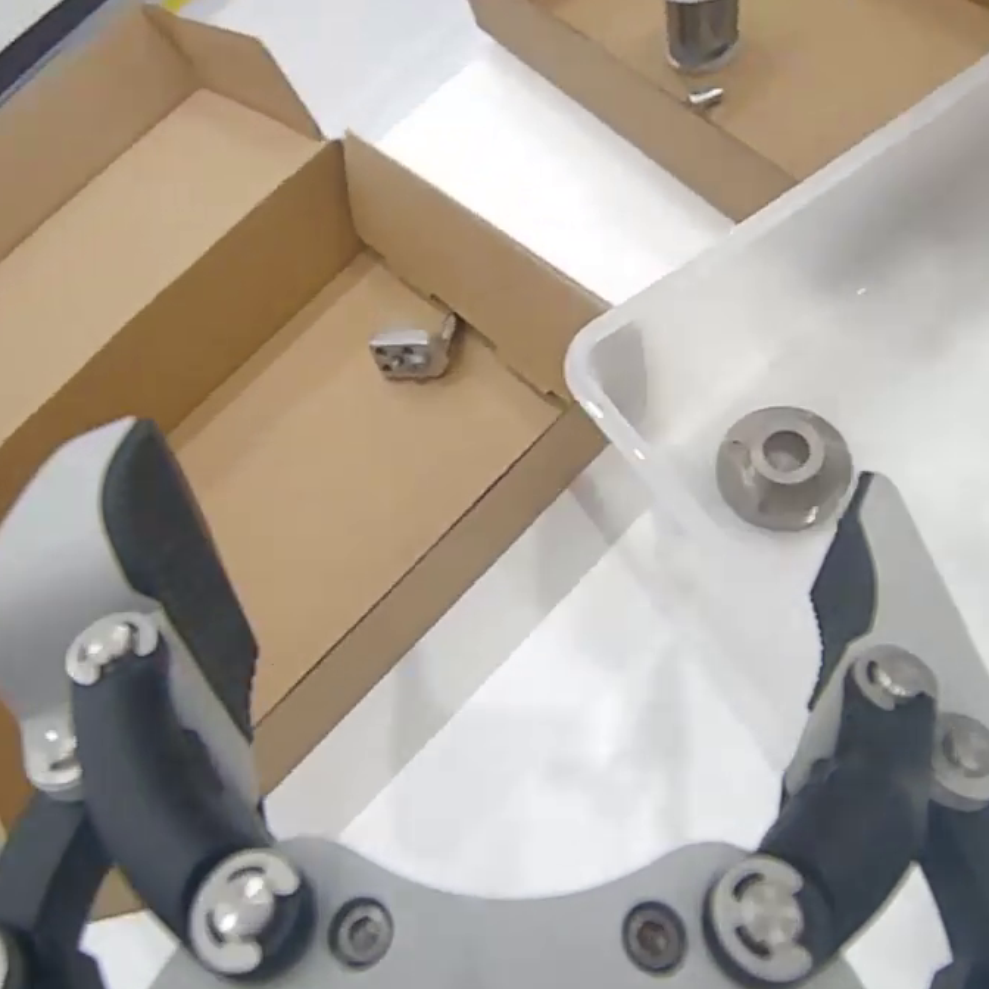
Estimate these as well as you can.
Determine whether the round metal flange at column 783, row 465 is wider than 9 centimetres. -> No
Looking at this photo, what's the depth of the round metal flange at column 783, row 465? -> About 29.4 centimetres
